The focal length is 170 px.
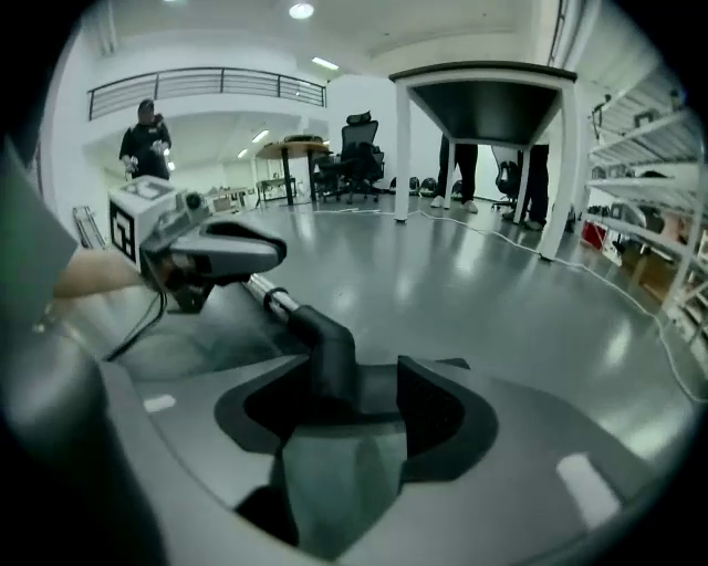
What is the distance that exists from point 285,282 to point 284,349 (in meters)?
0.19

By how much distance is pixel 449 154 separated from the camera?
1.26m

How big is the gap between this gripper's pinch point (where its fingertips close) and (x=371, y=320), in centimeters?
15.1

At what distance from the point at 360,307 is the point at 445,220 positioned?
0.91m

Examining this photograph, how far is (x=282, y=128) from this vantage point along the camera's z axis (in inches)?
148.88

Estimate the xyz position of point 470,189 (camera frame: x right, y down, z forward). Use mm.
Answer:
(1259, -948, 1486)

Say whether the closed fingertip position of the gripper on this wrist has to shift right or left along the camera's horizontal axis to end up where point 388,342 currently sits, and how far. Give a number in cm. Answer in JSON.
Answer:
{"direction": "right", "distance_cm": 5.3}

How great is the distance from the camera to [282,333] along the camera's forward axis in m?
0.23

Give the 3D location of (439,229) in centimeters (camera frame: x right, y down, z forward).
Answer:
(39.8, -22.3, 72.1)

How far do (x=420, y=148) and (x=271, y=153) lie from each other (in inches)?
114.28

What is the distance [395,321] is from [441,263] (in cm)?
25.6

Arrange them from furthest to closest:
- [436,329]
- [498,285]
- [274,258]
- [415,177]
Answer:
1. [415,177]
2. [498,285]
3. [436,329]
4. [274,258]

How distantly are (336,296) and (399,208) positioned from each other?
0.68 m

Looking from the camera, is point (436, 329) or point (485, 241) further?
point (485, 241)

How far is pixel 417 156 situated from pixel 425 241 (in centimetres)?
354.0

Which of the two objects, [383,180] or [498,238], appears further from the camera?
[383,180]

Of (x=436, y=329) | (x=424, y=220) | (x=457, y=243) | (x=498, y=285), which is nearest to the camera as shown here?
(x=436, y=329)

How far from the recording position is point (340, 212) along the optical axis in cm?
116.0

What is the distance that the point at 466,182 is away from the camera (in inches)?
58.29

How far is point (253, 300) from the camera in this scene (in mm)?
307

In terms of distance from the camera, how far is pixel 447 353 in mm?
189

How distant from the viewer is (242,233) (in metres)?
0.17

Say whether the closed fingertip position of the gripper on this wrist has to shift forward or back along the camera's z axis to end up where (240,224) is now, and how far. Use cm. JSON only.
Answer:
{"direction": "forward", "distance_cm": 6.3}

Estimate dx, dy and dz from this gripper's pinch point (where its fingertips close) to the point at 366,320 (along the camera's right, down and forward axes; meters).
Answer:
(0.026, 0.014, 0.147)

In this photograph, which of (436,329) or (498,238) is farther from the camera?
(498,238)

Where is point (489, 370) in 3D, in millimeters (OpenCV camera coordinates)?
(165, 115, 157)

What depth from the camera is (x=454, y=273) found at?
36.7 cm
